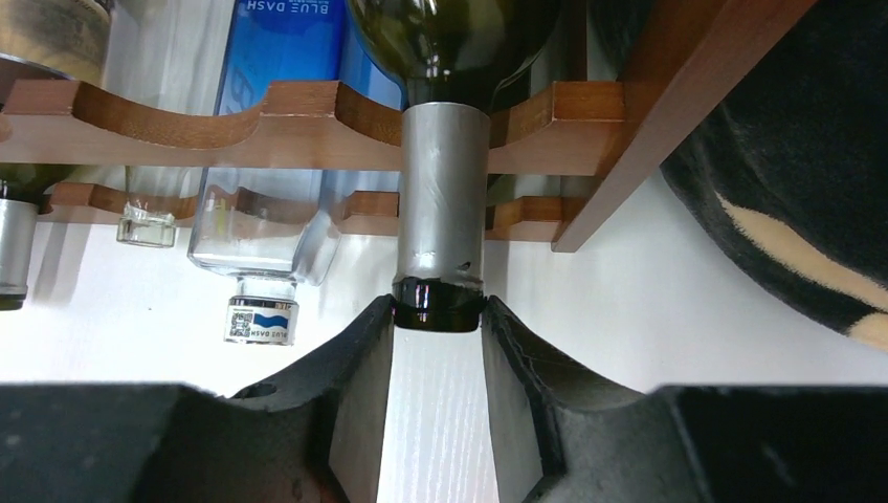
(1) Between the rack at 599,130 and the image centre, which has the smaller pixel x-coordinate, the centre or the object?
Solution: the centre
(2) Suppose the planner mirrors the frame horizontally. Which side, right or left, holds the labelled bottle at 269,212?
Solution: right
